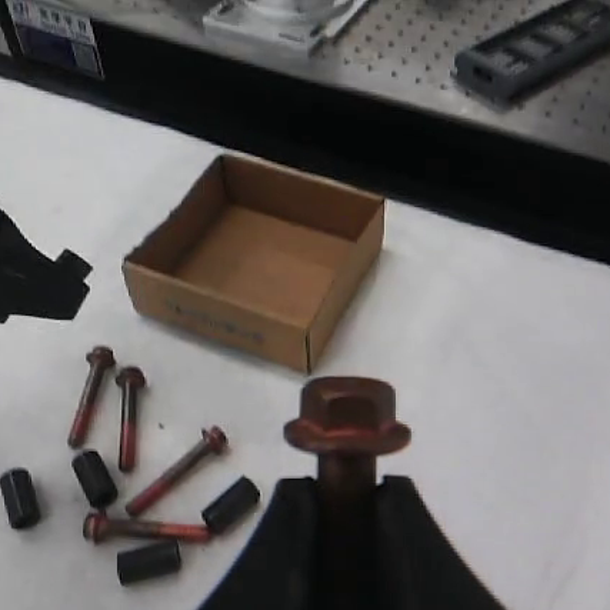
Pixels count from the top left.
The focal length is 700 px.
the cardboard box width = 0.16 m
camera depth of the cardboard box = 0.50 m
